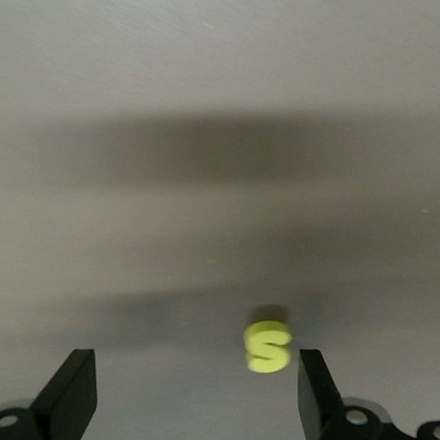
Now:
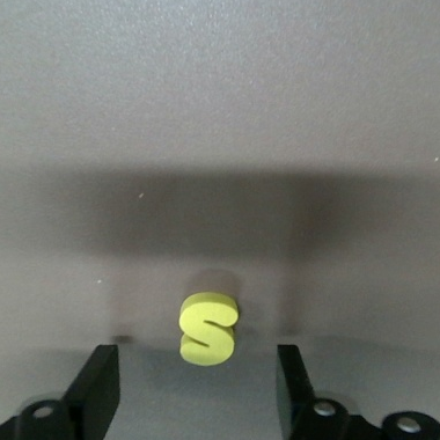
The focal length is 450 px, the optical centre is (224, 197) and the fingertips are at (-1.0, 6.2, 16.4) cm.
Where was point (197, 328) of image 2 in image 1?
[260, 348]
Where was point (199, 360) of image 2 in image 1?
[260, 369]
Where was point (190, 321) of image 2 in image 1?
[255, 344]
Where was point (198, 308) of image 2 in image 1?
[260, 335]
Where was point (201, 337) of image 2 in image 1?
[263, 354]
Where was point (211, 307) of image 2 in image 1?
[270, 333]
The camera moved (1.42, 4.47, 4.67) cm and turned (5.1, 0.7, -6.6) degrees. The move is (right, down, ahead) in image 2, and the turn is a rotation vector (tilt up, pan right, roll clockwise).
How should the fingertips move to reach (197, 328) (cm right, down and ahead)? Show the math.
In image 1: (260, 348)
Lens distortion: small
Without the rotation = (260, 348) rotated by (-5.1, -0.7, 6.6) degrees = (235, 397)
Parallax in y = 397 - 328 = 69 px
Pixels from centre = 397 - 197 = 200 px
Depth = (focal length * move down - pixels from centre * move ahead) / parallax = (450 * 4.47 - 200 * 4.67) / 69 = (2011.5 - 934) / 69 = 1077.5 / 69 = 15.6 cm
Right of the camera = (x - centre x) * depth / focal length = (197 - 224) * 15.6 / 450 = -0.9 cm
Down from the camera = (y - centre y) * depth / focal length = (328 - 197) * 15.6 / 450 = 4.5 cm
Offset = (right, down, depth) - fingertips = (-0.9, 4.5, 15.6) - (-1.0, 6.2, 16.4) = (0.1, -1.7, -0.8) cm
Is that point where the fingertips would close? maybe
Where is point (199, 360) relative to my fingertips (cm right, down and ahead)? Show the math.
In image 1: (260, 369)
Lens distortion: small
Without the rotation = (260, 369) rotated by (-5.1, -0.7, 6.6) degrees = (233, 419)
Parallax in y = 419 - 360 = 59 px
Pixels from centre = 419 - 197 = 222 px
Depth = (focal length * move down - pixels from centre * move ahead) / parallax = (450 * 4.47 - 222 * 4.67) / 59 = (2011.5 - 1036.74) / 59 = 974.76 / 59 = 16.5 cm
Right of the camera = (x - centre x) * depth / focal length = (199 - 224) * 16.5 / 450 = -0.9 cm
Down from the camera = (y - centre y) * depth / focal length = (360 - 197) * 16.5 / 450 = 6.0 cm
Offset = (right, down, depth) - fingertips = (-0.9, 6.0, 16.5) - (-1.0, 6.2, 16.4) = (0.1, -0.2, 0.1) cm
Is that point where the fingertips would close? yes
